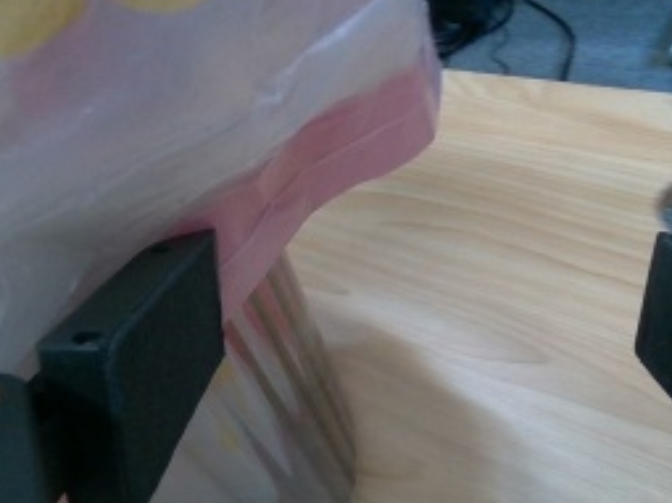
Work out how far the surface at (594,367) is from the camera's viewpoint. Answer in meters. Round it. ~0.22m
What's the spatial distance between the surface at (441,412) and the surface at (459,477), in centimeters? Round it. ~3cm
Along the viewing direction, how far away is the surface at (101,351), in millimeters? ~65mm
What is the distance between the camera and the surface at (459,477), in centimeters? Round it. ~20cm
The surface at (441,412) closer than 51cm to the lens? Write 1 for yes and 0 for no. 1
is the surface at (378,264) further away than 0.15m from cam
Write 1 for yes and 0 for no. 1
